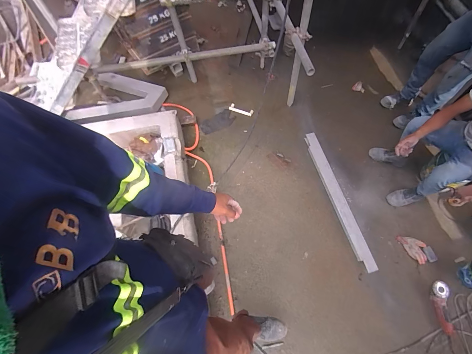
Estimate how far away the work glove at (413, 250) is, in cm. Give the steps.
Opposite edges: (397, 236), (427, 261)
True span ≈ 26.6 cm
Span in pixels = sqrt((427 - 397)^2 + (261 - 236)^2) = 39 px
Focal length ≈ 230 px
Distance = focal length * true span / span in pixels = 230 * 26.6 / 39 = 156.9 cm
